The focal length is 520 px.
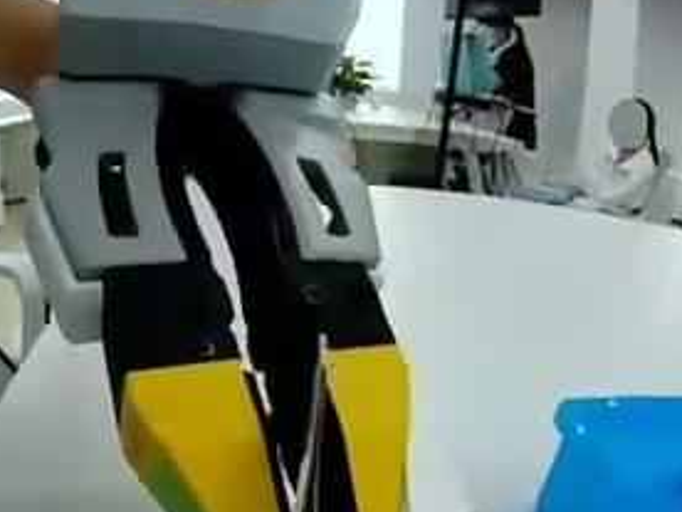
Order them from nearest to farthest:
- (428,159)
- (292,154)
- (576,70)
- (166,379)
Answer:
1. (166,379)
2. (292,154)
3. (428,159)
4. (576,70)

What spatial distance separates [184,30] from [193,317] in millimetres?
72

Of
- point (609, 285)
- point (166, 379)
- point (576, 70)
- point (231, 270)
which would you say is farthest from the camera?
point (576, 70)

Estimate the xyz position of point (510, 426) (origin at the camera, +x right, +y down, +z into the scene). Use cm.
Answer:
(9.1, 8.7, 25.7)

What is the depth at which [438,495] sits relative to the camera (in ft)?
0.670

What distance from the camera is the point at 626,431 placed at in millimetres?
193

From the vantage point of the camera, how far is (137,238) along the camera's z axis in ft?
0.320

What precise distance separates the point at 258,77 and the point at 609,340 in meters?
0.351

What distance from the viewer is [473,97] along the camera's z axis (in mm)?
1930

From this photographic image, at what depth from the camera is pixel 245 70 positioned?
0.133 meters

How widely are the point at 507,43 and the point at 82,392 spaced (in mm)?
2593

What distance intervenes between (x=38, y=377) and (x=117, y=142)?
21.3 cm

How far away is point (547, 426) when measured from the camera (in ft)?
0.849

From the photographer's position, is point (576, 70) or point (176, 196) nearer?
point (176, 196)

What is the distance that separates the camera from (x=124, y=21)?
108mm

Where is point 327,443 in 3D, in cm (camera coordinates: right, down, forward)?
(-0.2, 3.5, 9.3)

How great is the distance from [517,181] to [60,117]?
8.274 ft

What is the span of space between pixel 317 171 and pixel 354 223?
18 millimetres

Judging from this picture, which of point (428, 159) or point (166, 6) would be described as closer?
point (166, 6)

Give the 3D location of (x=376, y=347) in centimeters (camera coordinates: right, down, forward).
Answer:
(0.7, 1.9, 10.6)

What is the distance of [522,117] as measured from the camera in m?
2.443

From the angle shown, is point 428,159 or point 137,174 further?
point 428,159

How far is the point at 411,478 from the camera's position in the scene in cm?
21.3
